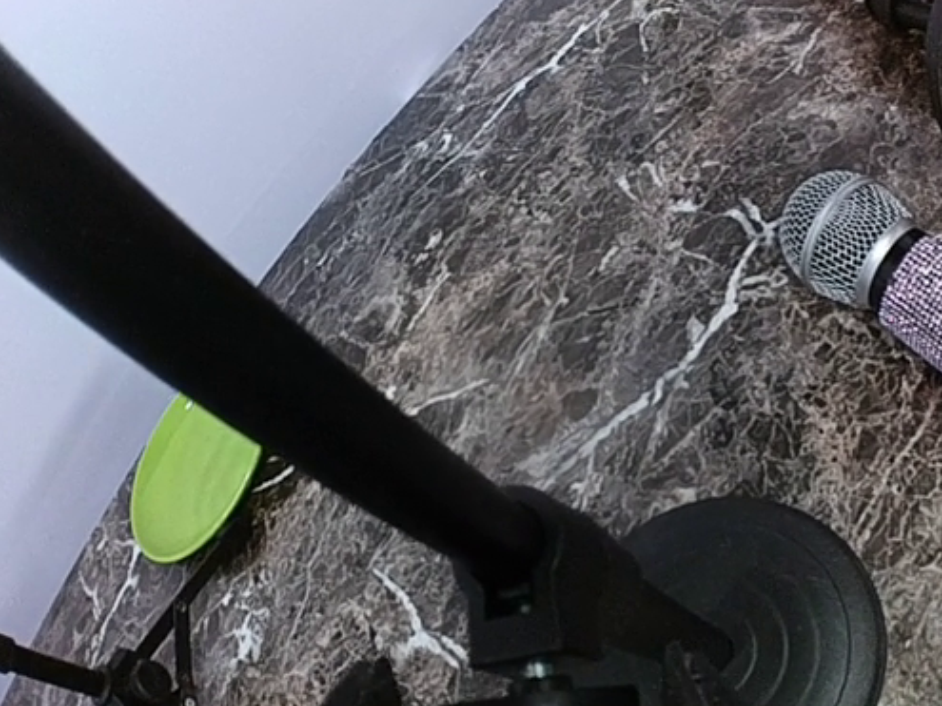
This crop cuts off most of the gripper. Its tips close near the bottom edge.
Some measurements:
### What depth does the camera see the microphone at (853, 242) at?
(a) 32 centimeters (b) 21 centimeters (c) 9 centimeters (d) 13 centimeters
b

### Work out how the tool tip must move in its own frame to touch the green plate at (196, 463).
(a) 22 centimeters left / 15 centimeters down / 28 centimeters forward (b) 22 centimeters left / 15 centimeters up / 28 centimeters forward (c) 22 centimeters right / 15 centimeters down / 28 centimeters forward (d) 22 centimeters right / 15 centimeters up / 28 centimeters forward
a

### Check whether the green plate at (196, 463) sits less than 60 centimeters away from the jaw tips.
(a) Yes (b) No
a

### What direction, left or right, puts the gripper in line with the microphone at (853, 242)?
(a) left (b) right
b

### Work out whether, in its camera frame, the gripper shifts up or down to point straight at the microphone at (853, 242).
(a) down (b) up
b

